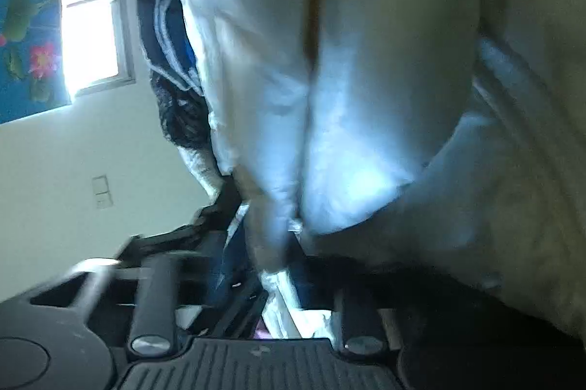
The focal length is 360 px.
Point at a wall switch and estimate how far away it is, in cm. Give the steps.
Pixel: (100, 188)
Edge pixels: (97, 176), (106, 208)
Apparent span = √((106 − 97)² + (208 − 176)²) = 33 px
True span ≈ 18.6 cm
Depth = focal length × true span ÷ apparent span = 360 × 18.6 ÷ 33 = 202.9 cm
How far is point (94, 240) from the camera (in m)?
1.91
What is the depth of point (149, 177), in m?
1.97
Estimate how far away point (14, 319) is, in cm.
5.2
